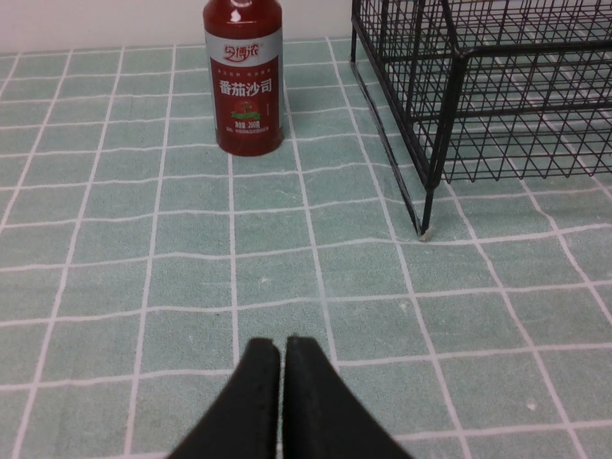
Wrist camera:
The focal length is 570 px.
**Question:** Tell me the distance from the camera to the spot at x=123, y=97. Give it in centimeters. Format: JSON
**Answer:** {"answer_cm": 46.7}

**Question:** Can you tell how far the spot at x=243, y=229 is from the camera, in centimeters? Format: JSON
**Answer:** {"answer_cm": 34.9}

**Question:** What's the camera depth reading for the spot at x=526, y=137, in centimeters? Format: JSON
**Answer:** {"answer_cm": 43.0}

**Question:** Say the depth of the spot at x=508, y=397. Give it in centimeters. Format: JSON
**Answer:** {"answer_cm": 26.7}

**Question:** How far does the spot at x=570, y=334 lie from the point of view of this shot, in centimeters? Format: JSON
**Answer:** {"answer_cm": 29.5}

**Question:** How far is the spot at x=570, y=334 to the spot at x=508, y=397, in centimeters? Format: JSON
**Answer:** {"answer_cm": 5.4}

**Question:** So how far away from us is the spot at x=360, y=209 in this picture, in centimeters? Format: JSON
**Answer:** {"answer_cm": 36.5}

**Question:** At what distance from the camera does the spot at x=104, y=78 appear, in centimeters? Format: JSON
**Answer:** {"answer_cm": 49.1}

